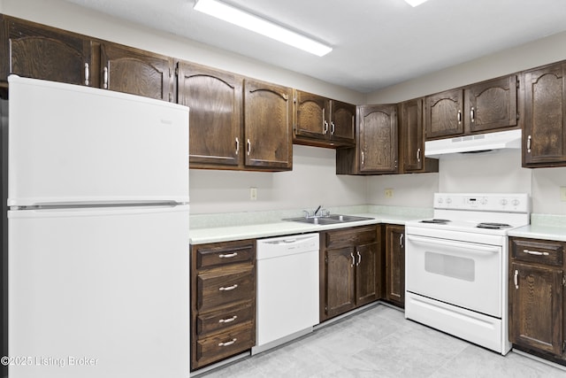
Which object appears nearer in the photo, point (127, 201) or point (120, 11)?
point (127, 201)

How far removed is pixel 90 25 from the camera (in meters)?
2.11

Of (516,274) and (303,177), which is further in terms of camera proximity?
(303,177)

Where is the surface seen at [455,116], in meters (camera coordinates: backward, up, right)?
(-2.84, 0.70, 1.65)

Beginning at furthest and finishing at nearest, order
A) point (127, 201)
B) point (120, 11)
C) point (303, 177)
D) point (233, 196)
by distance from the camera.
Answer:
point (303, 177)
point (233, 196)
point (120, 11)
point (127, 201)

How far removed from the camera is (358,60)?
2.99m

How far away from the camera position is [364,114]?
3.35 meters

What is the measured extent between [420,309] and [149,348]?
90.8 inches

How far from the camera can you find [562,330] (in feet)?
6.59

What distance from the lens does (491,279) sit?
2.29 m

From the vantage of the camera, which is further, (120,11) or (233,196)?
(233,196)

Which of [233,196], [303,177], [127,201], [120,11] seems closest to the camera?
[127,201]

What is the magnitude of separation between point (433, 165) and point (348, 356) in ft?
6.98

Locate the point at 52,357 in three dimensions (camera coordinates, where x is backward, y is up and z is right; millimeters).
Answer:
(-1311, -744, -1021)

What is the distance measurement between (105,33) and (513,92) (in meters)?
3.25

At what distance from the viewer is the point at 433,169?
320 cm

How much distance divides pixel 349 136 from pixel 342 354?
84.3 inches

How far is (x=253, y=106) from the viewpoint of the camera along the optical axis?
2.51m

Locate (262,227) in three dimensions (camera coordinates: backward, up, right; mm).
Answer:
(-2594, -333, -182)

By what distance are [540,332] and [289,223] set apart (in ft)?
6.64

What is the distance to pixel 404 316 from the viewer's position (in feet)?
9.51

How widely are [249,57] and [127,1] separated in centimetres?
115

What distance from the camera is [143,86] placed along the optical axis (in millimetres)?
2002
